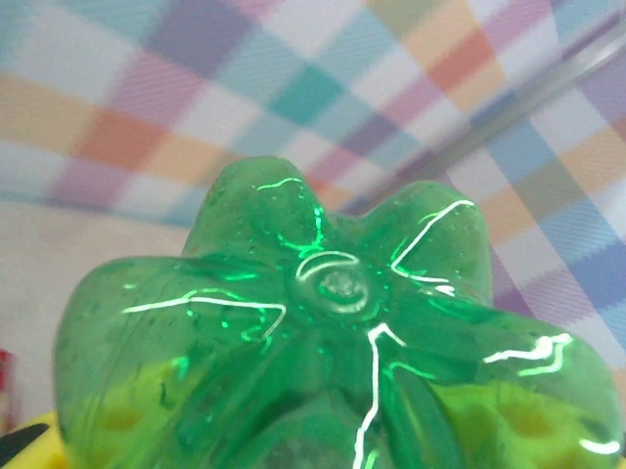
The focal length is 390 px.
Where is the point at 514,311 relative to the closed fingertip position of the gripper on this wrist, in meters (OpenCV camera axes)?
(0.381, 0.104, 0.612)

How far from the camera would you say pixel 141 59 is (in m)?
0.391

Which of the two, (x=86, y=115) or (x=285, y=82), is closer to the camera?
(x=86, y=115)

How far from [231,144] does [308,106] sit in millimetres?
123

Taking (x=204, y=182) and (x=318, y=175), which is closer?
(x=204, y=182)

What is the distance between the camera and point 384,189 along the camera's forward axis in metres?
0.877

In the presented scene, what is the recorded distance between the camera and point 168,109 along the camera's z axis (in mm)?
459

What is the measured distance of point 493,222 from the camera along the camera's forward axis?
744mm

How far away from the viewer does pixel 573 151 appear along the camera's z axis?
2.187 ft

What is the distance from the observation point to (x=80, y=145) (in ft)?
1.493

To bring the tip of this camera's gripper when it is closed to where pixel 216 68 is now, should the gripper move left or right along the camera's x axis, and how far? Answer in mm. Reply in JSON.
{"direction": "left", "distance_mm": 104}

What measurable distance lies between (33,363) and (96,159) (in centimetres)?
24.7

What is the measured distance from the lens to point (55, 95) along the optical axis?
39.1 cm

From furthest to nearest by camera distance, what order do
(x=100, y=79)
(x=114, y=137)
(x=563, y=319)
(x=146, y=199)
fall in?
(x=563, y=319), (x=146, y=199), (x=114, y=137), (x=100, y=79)

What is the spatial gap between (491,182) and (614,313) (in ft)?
0.985

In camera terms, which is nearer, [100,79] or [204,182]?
[100,79]

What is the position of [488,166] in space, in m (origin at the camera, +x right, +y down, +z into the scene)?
(0.360, -0.138, 0.759)

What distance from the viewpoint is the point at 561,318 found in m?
0.656

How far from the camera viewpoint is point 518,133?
728 millimetres

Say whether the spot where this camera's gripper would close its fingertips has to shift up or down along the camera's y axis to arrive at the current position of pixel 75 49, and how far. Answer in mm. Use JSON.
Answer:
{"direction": "up", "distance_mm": 211}

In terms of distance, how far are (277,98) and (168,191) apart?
0.731 ft

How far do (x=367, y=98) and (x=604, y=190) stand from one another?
1.414ft

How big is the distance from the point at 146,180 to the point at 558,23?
66.0cm

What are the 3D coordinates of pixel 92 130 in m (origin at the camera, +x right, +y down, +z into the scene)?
(-0.251, -0.123, 0.444)

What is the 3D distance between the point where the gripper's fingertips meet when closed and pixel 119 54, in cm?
40.5

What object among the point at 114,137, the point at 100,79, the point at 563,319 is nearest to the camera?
the point at 100,79

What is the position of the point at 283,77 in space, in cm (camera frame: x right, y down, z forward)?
(-3.0, -19.9, 48.1)
